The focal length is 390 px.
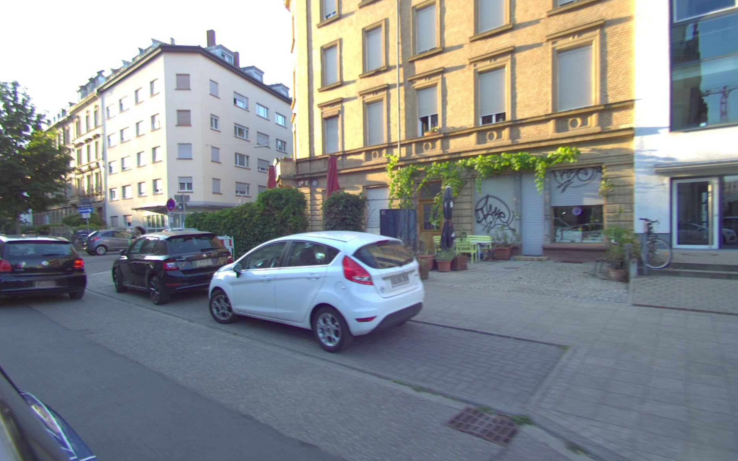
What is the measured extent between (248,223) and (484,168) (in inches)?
352

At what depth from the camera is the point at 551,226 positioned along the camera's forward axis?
46.2ft

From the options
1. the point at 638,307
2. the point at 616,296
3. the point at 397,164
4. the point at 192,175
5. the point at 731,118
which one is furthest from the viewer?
the point at 192,175

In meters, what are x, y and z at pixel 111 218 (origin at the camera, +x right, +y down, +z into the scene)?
(-27.84, -1.28, 41.86)

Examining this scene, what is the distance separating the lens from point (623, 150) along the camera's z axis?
12.5 m

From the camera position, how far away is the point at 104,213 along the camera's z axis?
42.6m

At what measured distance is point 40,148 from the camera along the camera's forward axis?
24485 mm

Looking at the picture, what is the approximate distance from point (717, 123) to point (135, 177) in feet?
137

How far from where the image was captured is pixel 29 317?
6.91 meters

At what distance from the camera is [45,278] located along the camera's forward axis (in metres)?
7.60

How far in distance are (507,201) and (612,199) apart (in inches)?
139

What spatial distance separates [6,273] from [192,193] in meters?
27.6

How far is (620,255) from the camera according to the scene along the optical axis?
35.5ft

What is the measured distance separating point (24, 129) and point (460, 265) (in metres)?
27.2

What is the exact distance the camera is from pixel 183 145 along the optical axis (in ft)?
109

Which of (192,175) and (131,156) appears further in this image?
(131,156)

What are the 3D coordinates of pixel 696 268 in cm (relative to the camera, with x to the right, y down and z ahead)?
(715, 80, 857)

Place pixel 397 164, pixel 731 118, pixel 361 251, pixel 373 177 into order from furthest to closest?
1. pixel 373 177
2. pixel 397 164
3. pixel 731 118
4. pixel 361 251

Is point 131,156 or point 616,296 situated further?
point 131,156

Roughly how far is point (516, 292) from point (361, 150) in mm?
12804

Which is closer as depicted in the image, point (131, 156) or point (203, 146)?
point (203, 146)

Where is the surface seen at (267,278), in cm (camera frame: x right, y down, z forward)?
(-146, 68, 559)

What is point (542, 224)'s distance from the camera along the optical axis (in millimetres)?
14366
